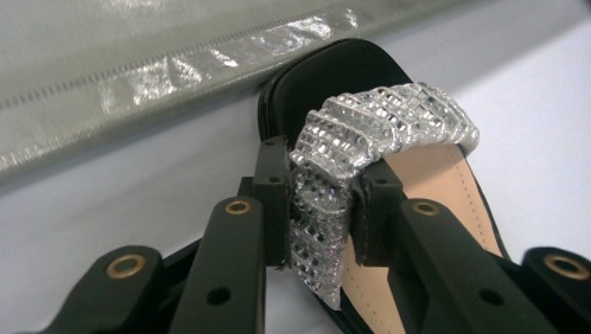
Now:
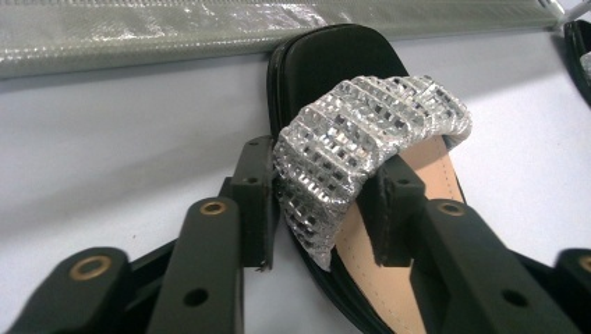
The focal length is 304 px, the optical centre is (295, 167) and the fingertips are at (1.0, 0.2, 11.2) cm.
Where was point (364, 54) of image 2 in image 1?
[356, 70]
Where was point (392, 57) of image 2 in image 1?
[389, 65]
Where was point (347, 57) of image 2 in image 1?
[336, 78]
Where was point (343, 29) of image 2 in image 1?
[335, 49]
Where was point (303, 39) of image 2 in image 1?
[292, 70]
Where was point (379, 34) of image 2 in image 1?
[374, 44]
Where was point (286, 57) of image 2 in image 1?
[274, 91]
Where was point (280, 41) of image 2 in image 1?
[276, 70]
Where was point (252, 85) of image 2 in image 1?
[248, 122]
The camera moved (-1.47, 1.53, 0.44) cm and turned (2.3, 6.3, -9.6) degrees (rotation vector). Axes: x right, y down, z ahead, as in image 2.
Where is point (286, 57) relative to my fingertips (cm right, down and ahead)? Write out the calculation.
Same point in image 1: (274, 91)
Lens distortion: small
With the camera's turn undone = (274, 91) rotated by (-2.3, -6.3, 9.6) degrees = (253, 98)
Parallax in y = 98 − 57 = 41 px
Pixels from centre = 98 − 167 = -69 px
Depth = (focal length × move down − pixels from centre × move ahead) ÷ parallax = (304 × 1.53 − (-69) × 0.44) ÷ 41 = (465.12 − (-30.36)) ÷ 41 = 495.48 ÷ 41 = 12.1 cm
Right of the camera = (x − centre x) × depth ÷ focal length = (286 − 295) × 12.1 ÷ 304 = -0.4 cm
Down from the camera = (y − centre y) × depth ÷ focal length = (57 − 167) × 12.1 ÷ 304 = -4.4 cm
Offset = (right, down, depth) − fingertips = (-0.4, -4.4, 12.1) − (1.0, 0.2, 11.2) = (-1.4, -4.6, 0.9) cm
Between the fingers? no
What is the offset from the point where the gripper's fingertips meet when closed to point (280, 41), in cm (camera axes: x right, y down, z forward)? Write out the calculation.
Same point in image 1: (276, 70)
Lens distortion: small
With the camera's turn undone = (276, 70) rotated by (-2.3, -6.3, 9.6) degrees = (258, 78)
Parallax in y = 78 − 41 = 37 px
Pixels from centre = 78 − 167 = -89 px
Depth = (focal length × move down − pixels from centre × move ahead) ÷ parallax = (304 × 1.53 − (-89) × 0.44) ÷ 37 = (465.12 − (-39.16)) ÷ 37 = 504.28 ÷ 37 = 13.6 cm
Right of the camera = (x − centre x) × depth ÷ focal length = (280 − 295) × 13.6 ÷ 304 = -0.7 cm
Down from the camera = (y − centre y) × depth ÷ focal length = (41 − 167) × 13.6 ÷ 304 = -5.6 cm
Offset = (right, down, depth) − fingertips = (-0.7, -5.6, 13.6) − (1.0, 0.2, 11.2) = (-1.7, -5.8, 2.4) cm
Between the fingers? no
